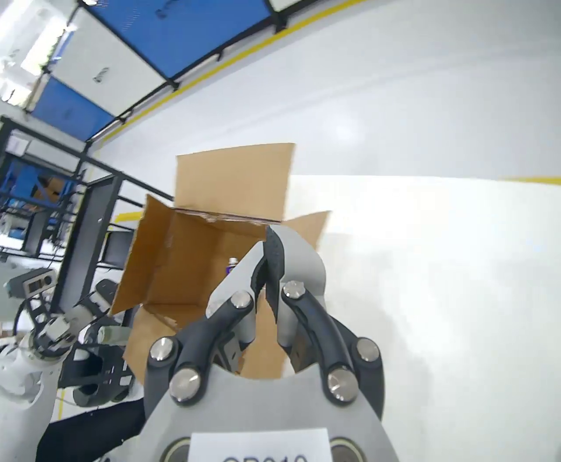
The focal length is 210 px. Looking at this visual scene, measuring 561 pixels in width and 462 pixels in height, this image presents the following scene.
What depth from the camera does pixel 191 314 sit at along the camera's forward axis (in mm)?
472

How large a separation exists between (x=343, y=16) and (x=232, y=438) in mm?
2246

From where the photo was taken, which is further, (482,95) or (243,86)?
(243,86)

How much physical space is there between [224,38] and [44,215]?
221.9cm

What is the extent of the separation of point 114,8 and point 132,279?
2.723 meters

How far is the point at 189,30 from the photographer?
195.9cm

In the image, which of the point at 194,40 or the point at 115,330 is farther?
the point at 194,40

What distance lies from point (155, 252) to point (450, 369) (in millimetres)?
570

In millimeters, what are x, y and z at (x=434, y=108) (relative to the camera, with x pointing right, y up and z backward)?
(766, 569, -941)

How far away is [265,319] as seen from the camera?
0.303m

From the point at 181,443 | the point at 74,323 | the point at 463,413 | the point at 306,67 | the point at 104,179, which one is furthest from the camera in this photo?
the point at 306,67

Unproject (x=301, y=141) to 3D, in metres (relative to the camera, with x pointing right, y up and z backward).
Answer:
(0.174, 0.539, -1.307)

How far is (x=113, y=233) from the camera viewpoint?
162.9 cm

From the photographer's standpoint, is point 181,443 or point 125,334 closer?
point 181,443

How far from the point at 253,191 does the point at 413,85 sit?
48.35 inches

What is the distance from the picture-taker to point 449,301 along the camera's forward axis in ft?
1.003

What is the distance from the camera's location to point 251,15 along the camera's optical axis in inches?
71.30

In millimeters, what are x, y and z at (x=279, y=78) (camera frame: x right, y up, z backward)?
(50, 1192, -1632)

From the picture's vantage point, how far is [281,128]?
4.730 ft

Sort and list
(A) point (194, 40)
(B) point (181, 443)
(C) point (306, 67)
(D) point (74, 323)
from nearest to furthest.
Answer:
(B) point (181, 443) < (D) point (74, 323) < (C) point (306, 67) < (A) point (194, 40)

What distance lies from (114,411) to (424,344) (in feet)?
3.643

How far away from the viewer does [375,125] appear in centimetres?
107.6

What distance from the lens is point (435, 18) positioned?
104.9cm
